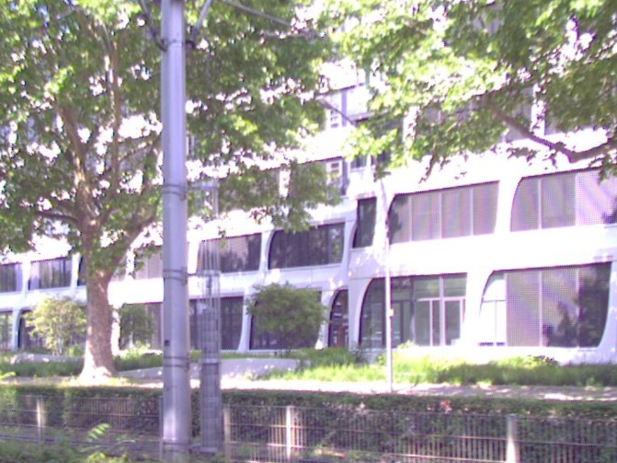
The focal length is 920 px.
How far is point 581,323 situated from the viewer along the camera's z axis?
3544 centimetres

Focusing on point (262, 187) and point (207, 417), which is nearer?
point (207, 417)

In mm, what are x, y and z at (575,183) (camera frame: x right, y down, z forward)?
(10013, -1669, 36101)

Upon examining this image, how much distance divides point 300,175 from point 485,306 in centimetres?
1022

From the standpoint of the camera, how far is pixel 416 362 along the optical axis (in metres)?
34.1

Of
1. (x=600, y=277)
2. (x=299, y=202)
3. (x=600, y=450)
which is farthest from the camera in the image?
(x=600, y=277)

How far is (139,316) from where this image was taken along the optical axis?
4772 cm

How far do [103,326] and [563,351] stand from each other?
1756 cm

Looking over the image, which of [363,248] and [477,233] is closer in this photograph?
[477,233]

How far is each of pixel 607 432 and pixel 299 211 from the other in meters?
22.9

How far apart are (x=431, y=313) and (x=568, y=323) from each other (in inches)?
233

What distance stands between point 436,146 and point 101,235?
53.5 feet

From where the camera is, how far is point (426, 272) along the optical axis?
130 ft

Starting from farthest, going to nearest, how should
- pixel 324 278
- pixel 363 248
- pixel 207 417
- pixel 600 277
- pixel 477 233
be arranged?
pixel 324 278, pixel 363 248, pixel 477 233, pixel 600 277, pixel 207 417

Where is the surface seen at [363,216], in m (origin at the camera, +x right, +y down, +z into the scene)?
(2.43, -0.57, 41.79)

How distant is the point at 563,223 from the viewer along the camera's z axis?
36272 mm

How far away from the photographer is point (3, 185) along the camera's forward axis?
37.6 metres

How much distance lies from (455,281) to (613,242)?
23.6 ft

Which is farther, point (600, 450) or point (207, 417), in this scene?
point (600, 450)

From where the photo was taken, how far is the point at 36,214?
117ft

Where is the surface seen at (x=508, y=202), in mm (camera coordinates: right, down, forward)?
(7827, -1031, 37464)

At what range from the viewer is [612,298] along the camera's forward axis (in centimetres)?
3451

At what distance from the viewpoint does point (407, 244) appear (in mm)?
40045
